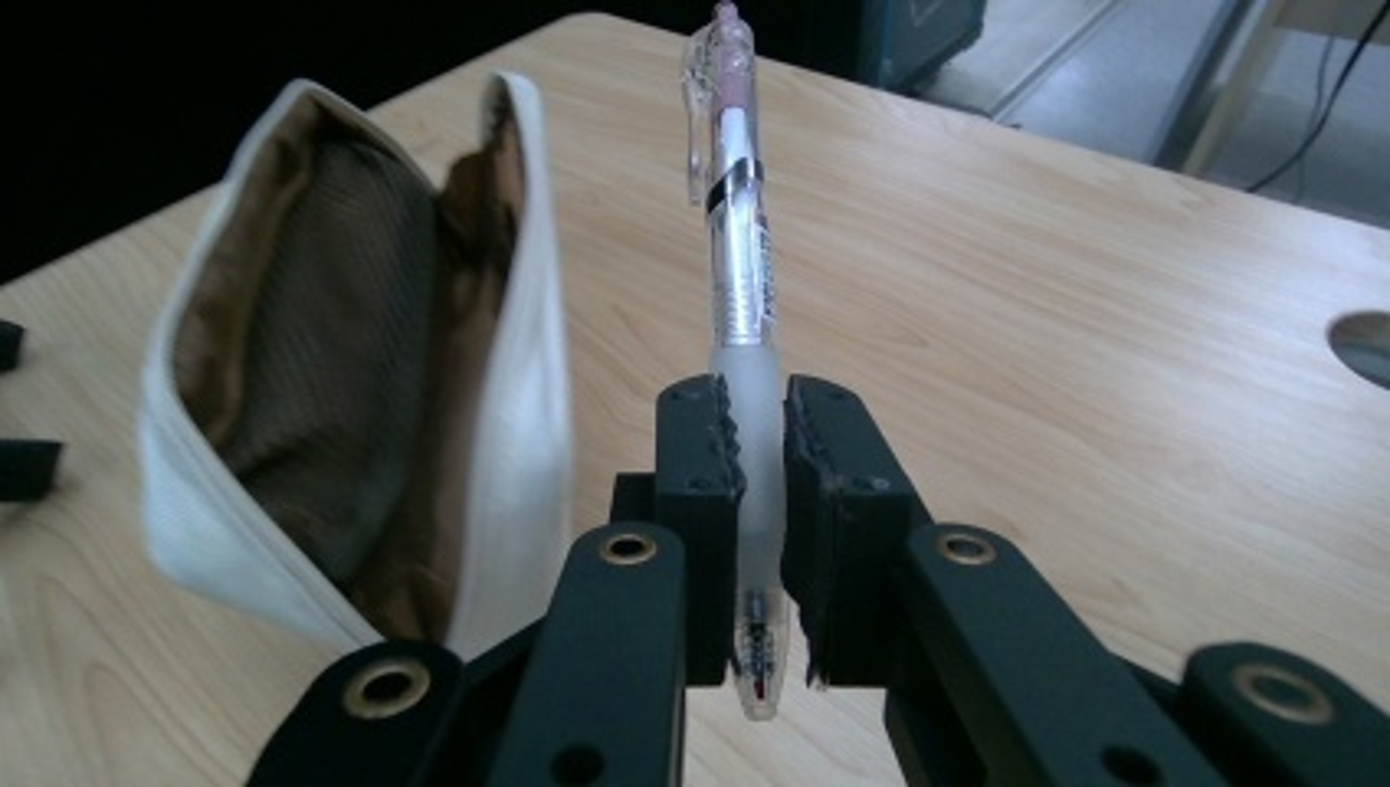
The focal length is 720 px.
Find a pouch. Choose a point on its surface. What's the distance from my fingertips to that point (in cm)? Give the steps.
Where the fingertips would meet: pixel (749, 434), depth: about 11.2 cm
Pouch: pixel (358, 431), depth: about 19.5 cm
Forward = object depth - fingertip depth = 19.5 - 11.2 = 8.3 cm
Right of the fingertips: about -10.1 cm
Down from the fingertips: about 0.4 cm
Straight-line distance = sqrt(forward^2 + right^2 + down^2) = sqrt(8.3^2 + (-10.1)^2 + 0.4^2) = 13.1 cm
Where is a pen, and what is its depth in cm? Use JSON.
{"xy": [722, 83], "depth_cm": 13.6}
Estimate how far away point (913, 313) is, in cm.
30.7
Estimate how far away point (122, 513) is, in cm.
26.8
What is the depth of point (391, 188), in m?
0.275
